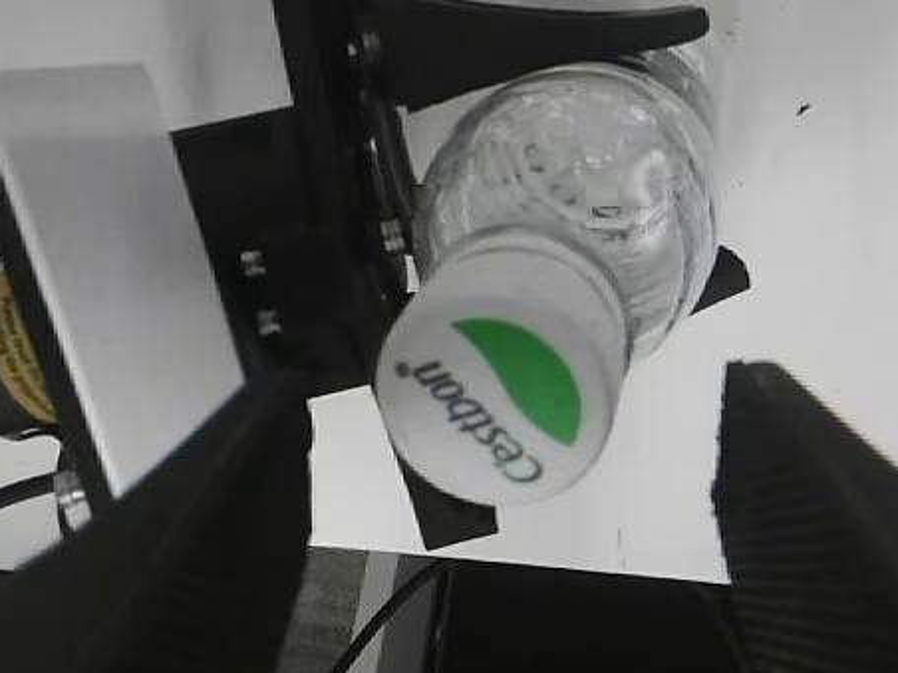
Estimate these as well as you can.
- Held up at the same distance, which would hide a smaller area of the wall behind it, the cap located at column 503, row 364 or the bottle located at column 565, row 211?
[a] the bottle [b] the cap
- b
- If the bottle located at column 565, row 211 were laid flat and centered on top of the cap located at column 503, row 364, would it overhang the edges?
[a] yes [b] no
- a
